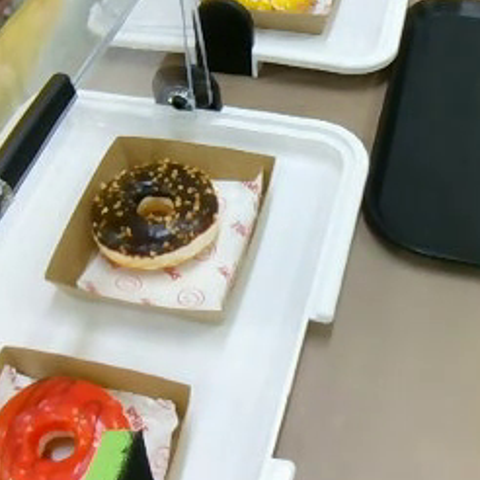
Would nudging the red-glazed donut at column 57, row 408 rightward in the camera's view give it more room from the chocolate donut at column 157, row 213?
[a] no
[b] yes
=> a
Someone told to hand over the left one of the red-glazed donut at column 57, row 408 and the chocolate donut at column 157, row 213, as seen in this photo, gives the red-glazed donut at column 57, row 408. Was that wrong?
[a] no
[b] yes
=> a
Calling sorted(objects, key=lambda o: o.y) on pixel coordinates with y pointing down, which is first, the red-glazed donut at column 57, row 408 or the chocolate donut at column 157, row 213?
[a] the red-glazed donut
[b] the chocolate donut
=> b
